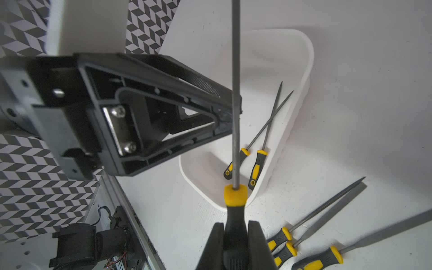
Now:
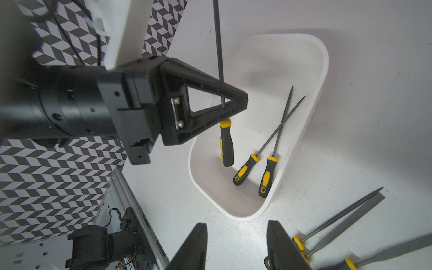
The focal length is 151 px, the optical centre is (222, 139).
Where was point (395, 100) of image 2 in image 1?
[376, 94]
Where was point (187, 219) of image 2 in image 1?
[179, 215]
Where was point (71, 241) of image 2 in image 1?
[56, 239]
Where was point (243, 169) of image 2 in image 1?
[233, 163]
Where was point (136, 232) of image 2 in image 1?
[126, 230]
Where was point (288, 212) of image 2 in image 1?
[276, 204]
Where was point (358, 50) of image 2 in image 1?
[342, 47]
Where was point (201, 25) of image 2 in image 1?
[194, 23]
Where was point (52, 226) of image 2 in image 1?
[37, 226]
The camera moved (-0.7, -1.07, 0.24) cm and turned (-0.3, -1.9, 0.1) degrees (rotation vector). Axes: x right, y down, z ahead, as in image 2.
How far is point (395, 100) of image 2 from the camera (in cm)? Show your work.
In image 1: (376, 94)
Lens distortion: small
With the camera's turn undone = (376, 94) rotated by (0.3, 1.9, -0.1) degrees = (387, 91)
Disparity in y = 91 - 100 = -9 px, too small to triangulate
Depth by eye ≈ 18.1 cm
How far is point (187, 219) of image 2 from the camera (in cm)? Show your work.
In image 1: (179, 215)
Lens distortion: small, but non-square pixels can throw off triangulation
Depth by eye ≈ 32.1 cm
